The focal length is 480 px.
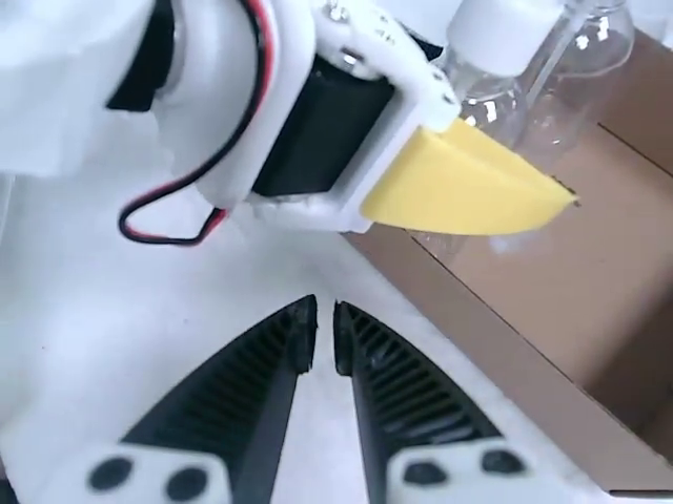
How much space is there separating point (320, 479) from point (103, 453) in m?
0.124

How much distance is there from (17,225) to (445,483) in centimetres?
24.0

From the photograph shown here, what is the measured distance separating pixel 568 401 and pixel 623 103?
0.588 feet

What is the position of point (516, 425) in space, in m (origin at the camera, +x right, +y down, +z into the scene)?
(0.077, 0.075, 0.199)

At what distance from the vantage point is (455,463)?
76 mm

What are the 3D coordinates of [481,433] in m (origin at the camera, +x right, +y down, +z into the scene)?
(0.027, 0.033, 0.085)

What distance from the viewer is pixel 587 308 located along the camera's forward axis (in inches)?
8.82

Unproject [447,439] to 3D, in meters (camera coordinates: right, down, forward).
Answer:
(0.020, 0.034, 0.083)

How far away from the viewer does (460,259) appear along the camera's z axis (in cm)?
23.5

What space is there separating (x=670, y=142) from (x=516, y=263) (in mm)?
111

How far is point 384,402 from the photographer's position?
0.093 metres

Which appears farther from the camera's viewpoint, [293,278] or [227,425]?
[293,278]

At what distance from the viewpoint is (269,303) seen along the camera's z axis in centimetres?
22.0

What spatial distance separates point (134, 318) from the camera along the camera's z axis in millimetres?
213

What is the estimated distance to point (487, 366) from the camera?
200 millimetres

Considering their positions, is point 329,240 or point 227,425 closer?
point 227,425

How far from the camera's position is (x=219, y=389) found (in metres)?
0.096

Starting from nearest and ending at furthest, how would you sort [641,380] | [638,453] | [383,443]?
[383,443], [638,453], [641,380]

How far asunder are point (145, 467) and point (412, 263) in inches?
5.42

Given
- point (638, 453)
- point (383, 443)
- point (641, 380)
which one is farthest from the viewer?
point (641, 380)

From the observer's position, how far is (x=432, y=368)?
10.3cm

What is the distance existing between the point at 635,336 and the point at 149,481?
0.731 feet

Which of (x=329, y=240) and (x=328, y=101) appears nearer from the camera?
(x=328, y=101)
